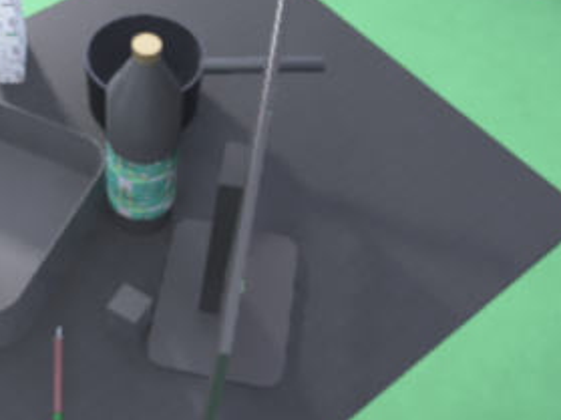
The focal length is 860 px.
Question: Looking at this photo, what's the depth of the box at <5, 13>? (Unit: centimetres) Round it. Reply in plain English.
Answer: Looking through the camera, the box at <5, 13> is about 114 cm away.

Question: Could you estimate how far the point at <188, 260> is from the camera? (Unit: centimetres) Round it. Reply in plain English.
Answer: From where the picture was taken, the point at <188, 260> is about 111 cm away.

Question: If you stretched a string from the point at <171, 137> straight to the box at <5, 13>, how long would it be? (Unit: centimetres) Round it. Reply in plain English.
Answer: Measured in 3D, the distance from the point at <171, 137> to the box at <5, 13> is 34 cm.

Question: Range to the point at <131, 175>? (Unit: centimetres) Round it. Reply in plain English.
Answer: Measured from the camera, the point at <131, 175> is 103 cm away.

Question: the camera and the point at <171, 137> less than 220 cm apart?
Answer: yep

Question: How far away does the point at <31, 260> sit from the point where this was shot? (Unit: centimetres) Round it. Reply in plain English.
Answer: Looking through the camera, the point at <31, 260> is about 108 cm away.

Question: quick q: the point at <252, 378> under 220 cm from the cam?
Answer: yep

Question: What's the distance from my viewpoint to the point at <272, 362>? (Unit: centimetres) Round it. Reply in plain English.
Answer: The point at <272, 362> sits 105 cm from the camera.

